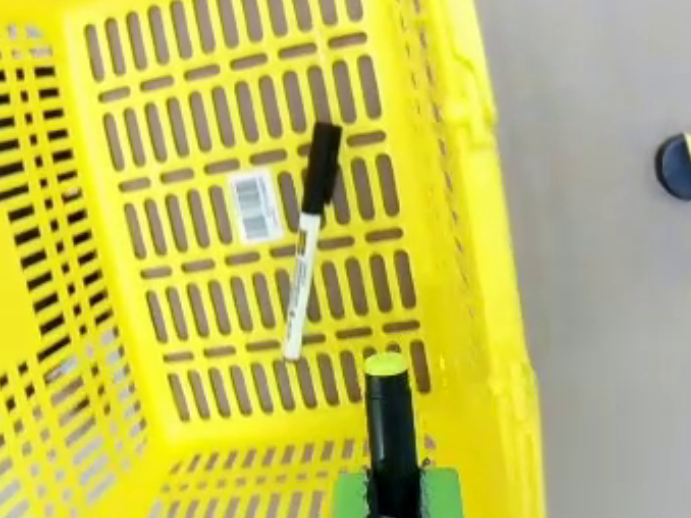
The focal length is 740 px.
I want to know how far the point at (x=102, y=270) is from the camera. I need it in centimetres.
About 42.0 centimetres

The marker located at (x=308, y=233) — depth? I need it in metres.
About 0.398 metres

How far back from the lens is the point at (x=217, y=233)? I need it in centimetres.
About 41.9 centimetres

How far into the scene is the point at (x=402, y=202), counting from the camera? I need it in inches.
About 15.8 inches

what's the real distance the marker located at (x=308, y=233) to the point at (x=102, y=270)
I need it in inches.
About 5.0 inches

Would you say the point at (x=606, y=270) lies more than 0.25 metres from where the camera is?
Yes

